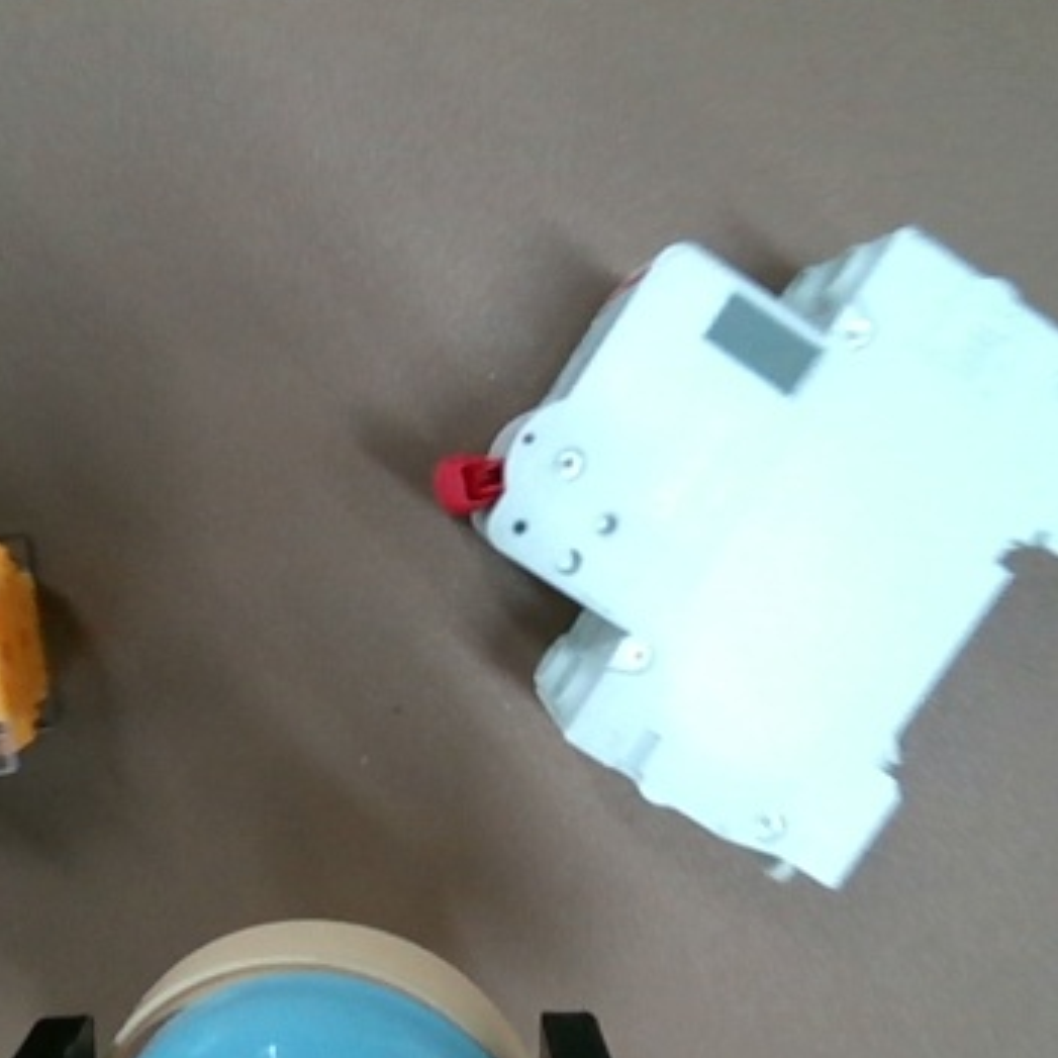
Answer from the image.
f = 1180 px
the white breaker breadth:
62 mm
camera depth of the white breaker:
148 mm
